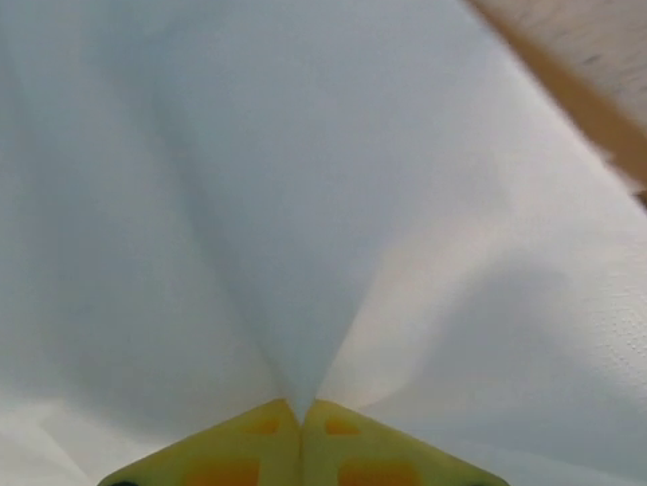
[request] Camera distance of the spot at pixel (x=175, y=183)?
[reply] The spot at pixel (x=175, y=183) lies at roughly 5.7 inches from the camera.
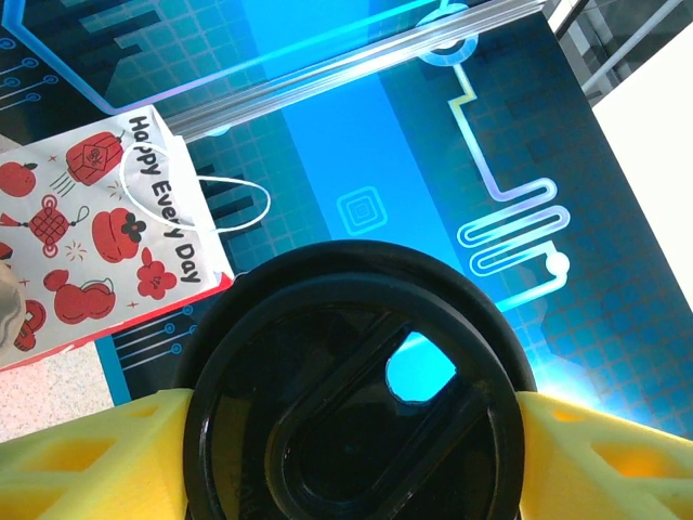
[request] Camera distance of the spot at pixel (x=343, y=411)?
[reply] The spot at pixel (x=343, y=411) lies at roughly 3.5 inches from the camera.
